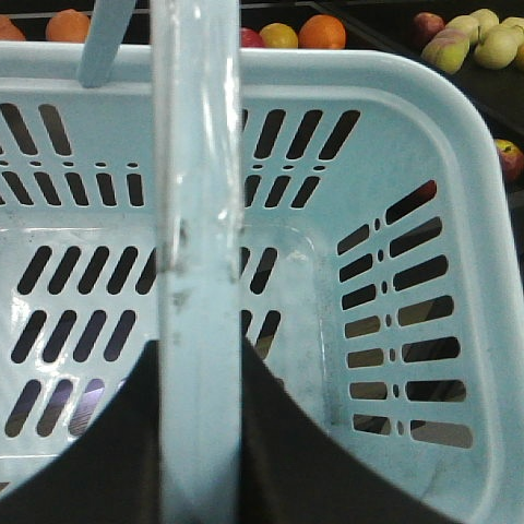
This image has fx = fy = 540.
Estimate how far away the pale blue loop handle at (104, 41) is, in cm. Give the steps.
Real size ≈ 1.1 cm
Endpoints: (87, 36), (118, 46)
Size in pixels = √((118 − 87)² + (46 − 36)²) = 33 px
Depth = focal length × real size / size in pixels = 540 × 1.1 / 33 = 18.0 cm
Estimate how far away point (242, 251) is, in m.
0.34
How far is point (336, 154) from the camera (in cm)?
26.8
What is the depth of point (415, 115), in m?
0.22
